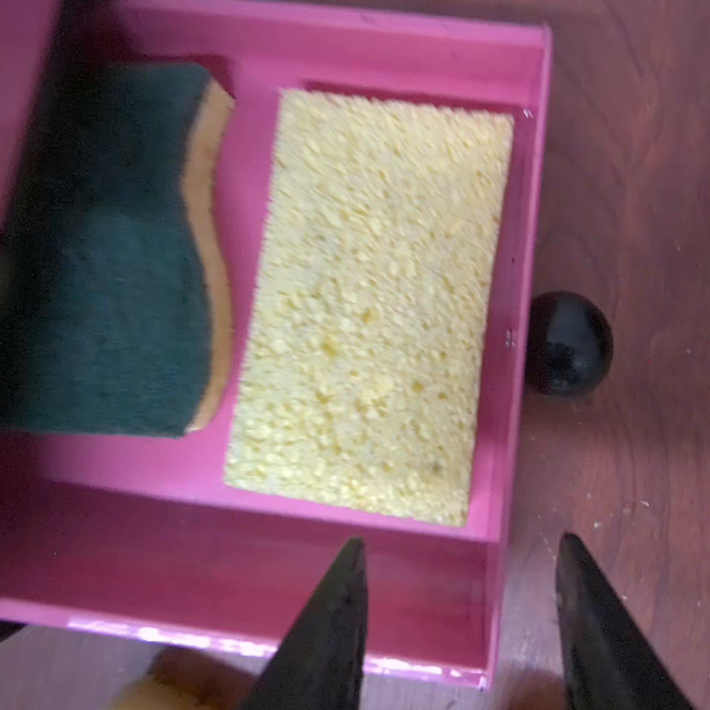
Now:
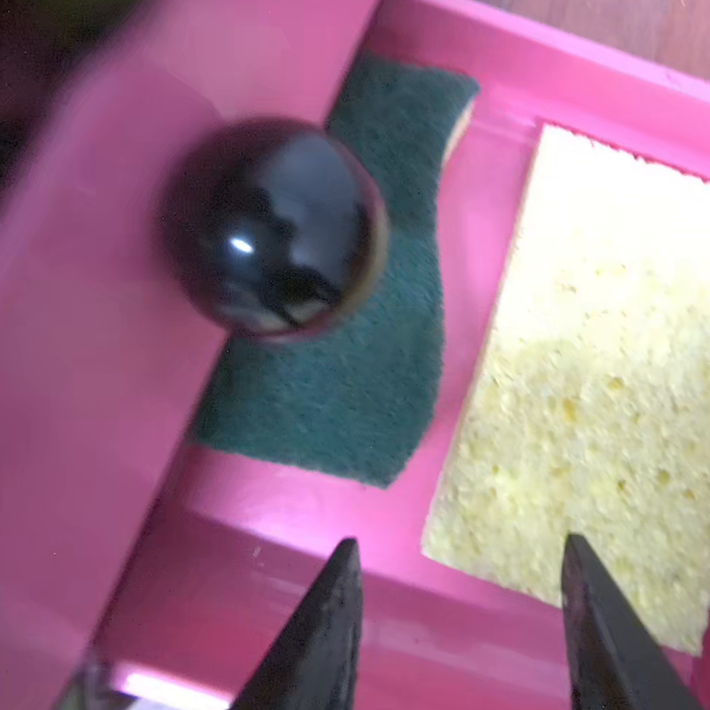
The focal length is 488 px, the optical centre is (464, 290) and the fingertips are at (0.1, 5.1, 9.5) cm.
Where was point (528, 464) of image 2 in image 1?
[300, 397]
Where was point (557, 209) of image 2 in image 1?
[300, 167]
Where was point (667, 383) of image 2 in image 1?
[416, 304]
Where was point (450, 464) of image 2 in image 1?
[237, 409]
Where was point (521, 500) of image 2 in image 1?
[297, 427]
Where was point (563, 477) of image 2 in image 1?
[331, 402]
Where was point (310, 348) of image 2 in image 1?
[94, 337]
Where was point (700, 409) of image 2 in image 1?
[447, 321]
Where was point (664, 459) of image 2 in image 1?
[417, 371]
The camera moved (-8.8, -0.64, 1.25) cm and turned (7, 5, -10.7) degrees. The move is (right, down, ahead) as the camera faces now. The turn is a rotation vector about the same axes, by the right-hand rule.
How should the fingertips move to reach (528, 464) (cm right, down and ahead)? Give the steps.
In image 1: (300, 397)
Lens distortion: small
With the camera's turn undone = (300, 397) rotated by (-7, -5, 10.7) degrees = (221, 427)
Disparity in x = 221 - 528 = -307 px
Pixels from centre = 221 - 464 = -243 px
Depth = (focal length * move right - pixels from centre * move ahead) / disparity = (488 * (-8.8) - (-243) * 1.25) / (-307) = (-4294.4 - (-303.75)) / (-307) = -3990.65 / (-307) = 13.0 cm
Right of the camera ≈ 1.7 cm
Down from the camera ≈ 4.4 cm
Offset = (right, down, depth) - fingertips = (1.7, 4.4, 13.0) - (0.1, 5.1, 9.5) = (1.6, -0.7, 3.5) cm
If I closed now, would that point be between the fingertips? no
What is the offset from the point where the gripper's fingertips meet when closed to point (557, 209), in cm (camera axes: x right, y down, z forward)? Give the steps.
In image 1: (300, 167)
Lens distortion: small
With the camera's turn undone = (300, 167) rotated by (-7, -5, 10.7) degrees = (277, 194)
Disparity in x = 277 - 557 = -280 px
Pixels from centre = 277 - 464 = -187 px
Depth = (focal length * move right - pixels from centre * move ahead) / disparity = (488 * (-8.8) - (-187) * 1.25) / (-280) = (-4294.4 - (-233.75)) / (-280) = -4060.65 / (-280) = 14.5 cm
Right of the camera ≈ 2.8 cm
Down from the camera ≈ -2.2 cm
Offset = (right, down, depth) - fingertips = (2.8, -2.2, 14.5) - (0.1, 5.1, 9.5) = (2.7, -7.3, 5.0) cm
If I closed now, would that point be between the fingertips? no
